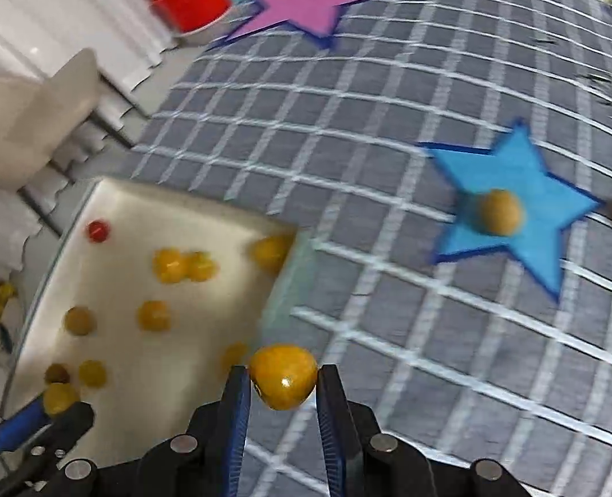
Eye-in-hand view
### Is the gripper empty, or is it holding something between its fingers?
The gripper is holding a small, round, orange-yellow item between its fingers.

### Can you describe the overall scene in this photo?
A gripper with dark fingers holds a small orange-yellow round item above a table covered with a grey cloth with a white grid pattern. To the left, a pale tray holds more small round items, mostly yellow and orange with one red. A blue star with a round item on it lies to the right, while a pink star, a red object and a beige chair appear toward the top.

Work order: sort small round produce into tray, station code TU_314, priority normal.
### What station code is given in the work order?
The station code given is TU_314.

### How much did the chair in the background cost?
Can't tell from the photo.

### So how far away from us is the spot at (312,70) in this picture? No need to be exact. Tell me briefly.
Maybe 29 centimeters.

